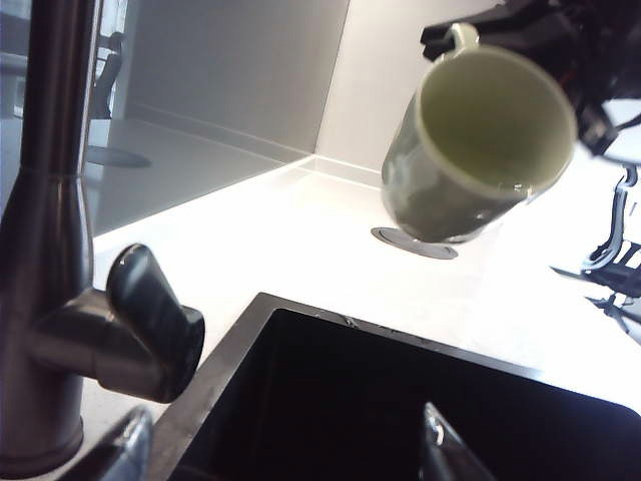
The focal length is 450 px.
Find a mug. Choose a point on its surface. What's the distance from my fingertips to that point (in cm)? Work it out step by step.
Where the fingertips would meet: pixel (284, 424), depth ≈ 9.5 cm
Mug: pixel (486, 135), depth ≈ 29.8 cm
Forward = object depth − fingertip depth = 29.8 − 9.5 = 20.3 cm
Right of the fingertips ≈ 11.2 cm
Down from the fingertips ≈ -10.7 cm
Distance = √(forward² + right² + down²) = √(20.3² + 11.2² + (-10.7)²) = 25.5 cm
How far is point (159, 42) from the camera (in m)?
0.418
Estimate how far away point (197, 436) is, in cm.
26.4
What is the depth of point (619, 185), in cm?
302.5
